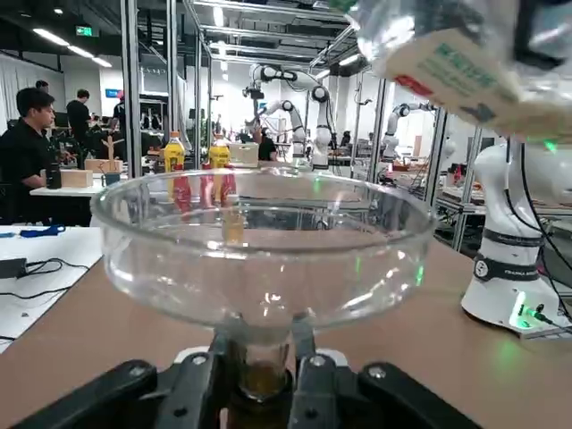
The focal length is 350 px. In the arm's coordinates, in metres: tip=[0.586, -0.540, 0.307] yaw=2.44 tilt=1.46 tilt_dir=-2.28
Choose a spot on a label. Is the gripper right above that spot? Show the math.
Label: at (441, 66)
Going straight down, the gripper lands: below the image
Error right in the image ≈ 0.083 m
Error up in the image ≈ 0.058 m
Image right, in the arm's axes = (cos(yaw), sin(yaw)) = (cos(2.44), sin(2.44)) = (-0.764, 0.645)
Image up, in the arm's axes = (-sin(yaw), cos(yaw)) = (-0.645, -0.764)
Move = error right × image right + error up × image up = 0.083 × (-0.764, 0.645) + 0.058 × (-0.645, -0.764) = (-0.101, 0.009) m
Target = tip + move = (0.586, -0.540) + (-0.101, 0.009) = (0.485, -0.531) m
Length of the move = √((-0.101)² + 0.009²) = 0.101 m
Lined up (within 0.02 m)? 0.101 ≥ 0.02, so no
